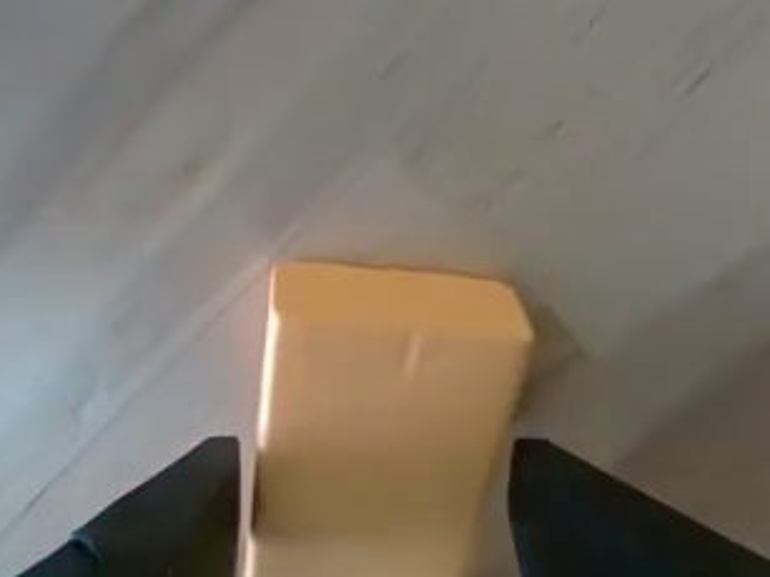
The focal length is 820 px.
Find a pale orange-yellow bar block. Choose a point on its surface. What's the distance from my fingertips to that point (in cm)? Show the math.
Where the fingertips would meet: at (389, 481), depth ≈ 11.0 cm
Pale orange-yellow bar block: at (379, 445), depth ≈ 9.8 cm
Forward = object depth − fingertip depth = 9.8 − 11.0 = -1.2 cm
Right of the fingertips ≈ -0.2 cm
Down from the fingertips ≈ -0.6 cm
Total distance = √(forward² + right² + down²) = √((-1.2)² + (-0.2)² + (-0.6)²) = 1.4 cm
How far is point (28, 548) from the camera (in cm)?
12.5
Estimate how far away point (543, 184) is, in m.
0.096
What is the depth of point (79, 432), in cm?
11.3
